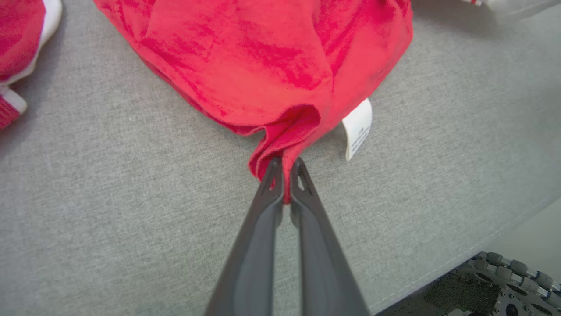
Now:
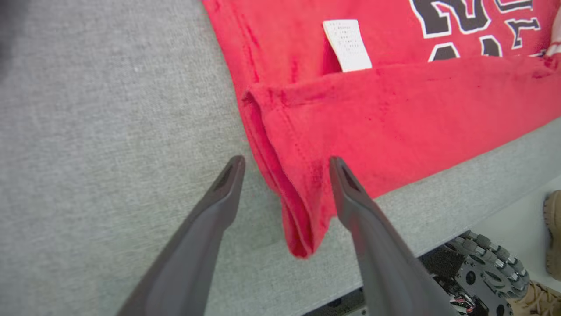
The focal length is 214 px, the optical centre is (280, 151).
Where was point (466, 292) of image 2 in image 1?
out of view
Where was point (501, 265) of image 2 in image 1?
[545, 294]
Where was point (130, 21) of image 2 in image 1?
[128, 82]
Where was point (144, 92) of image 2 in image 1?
[136, 137]
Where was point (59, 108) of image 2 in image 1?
[68, 154]
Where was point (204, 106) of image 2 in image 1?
[185, 144]
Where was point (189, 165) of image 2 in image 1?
[172, 196]
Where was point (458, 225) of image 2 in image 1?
[460, 245]
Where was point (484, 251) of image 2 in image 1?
[521, 279]
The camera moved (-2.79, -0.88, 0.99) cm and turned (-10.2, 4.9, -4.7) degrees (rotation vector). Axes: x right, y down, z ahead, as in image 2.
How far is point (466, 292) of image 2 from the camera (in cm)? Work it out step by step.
Same point in image 1: out of view, so can't triangulate
Depth ≈ 36.7 cm
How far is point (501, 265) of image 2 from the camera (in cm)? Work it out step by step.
Same point in image 1: (545, 294)
Lens distortion: too large to triangulate
Depth ≈ 35.8 cm
